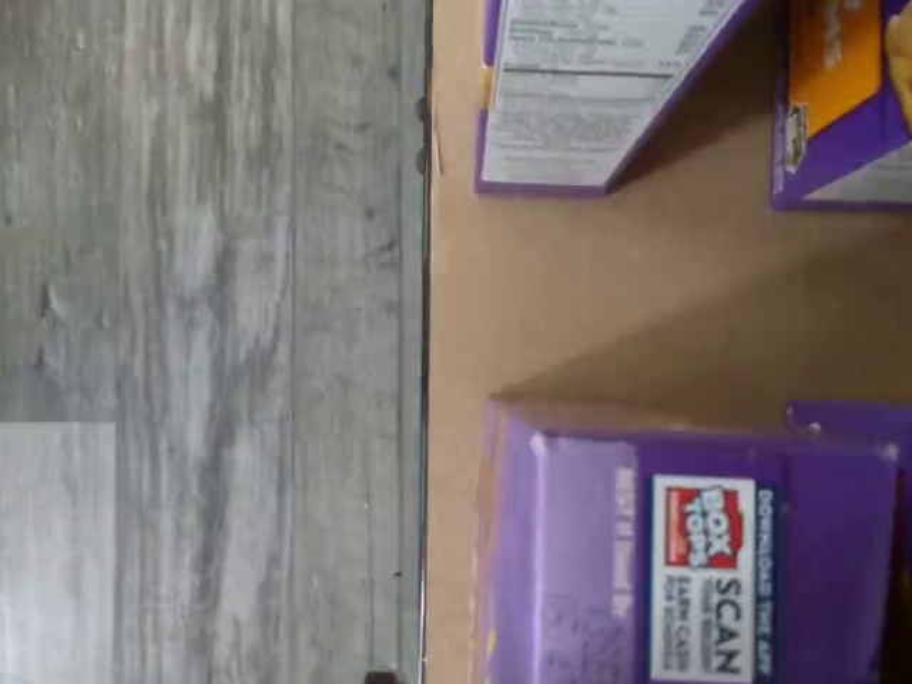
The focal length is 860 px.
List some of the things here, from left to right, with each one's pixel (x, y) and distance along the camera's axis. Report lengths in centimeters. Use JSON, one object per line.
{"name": "purple snack box", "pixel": [573, 90], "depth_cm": 19.4}
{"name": "purple snack box", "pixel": [606, 555], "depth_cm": 10.8}
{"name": "purple snack box", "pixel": [842, 133], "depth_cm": 25.0}

